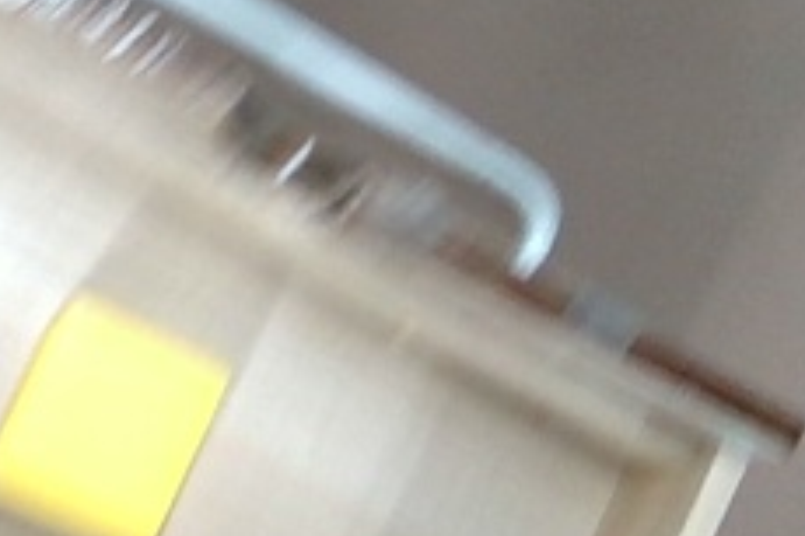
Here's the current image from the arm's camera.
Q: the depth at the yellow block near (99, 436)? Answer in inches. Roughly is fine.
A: ~14 inches
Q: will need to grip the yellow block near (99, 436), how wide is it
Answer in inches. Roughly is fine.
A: ~2 inches
